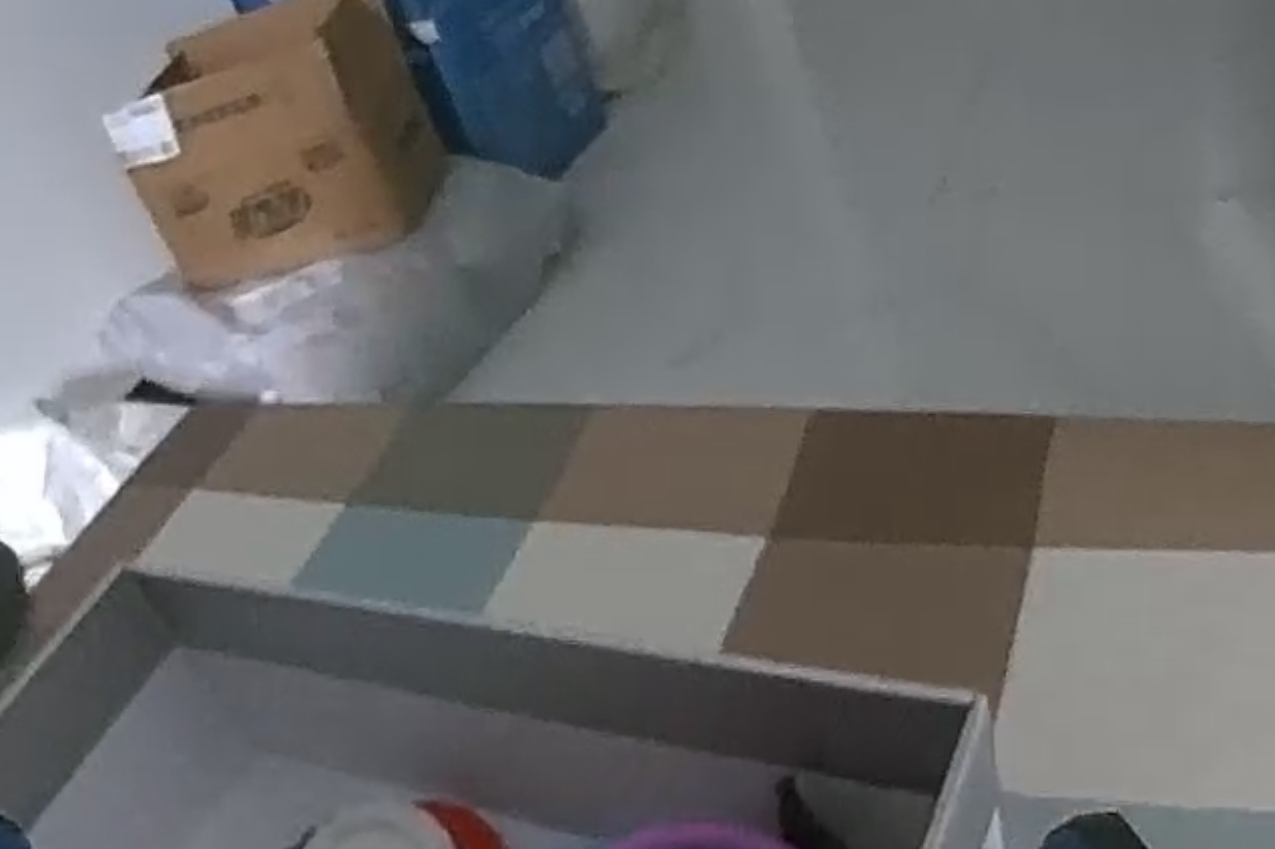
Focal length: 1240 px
Give me the width of the box near 278,145, please. Reply in plain English.
The width across the box near 278,145 works out to 0.291 metres.
I want to know how far the box near 278,145 is from the camera. Reply in plain English.
The box near 278,145 sits 1.113 metres from the camera.
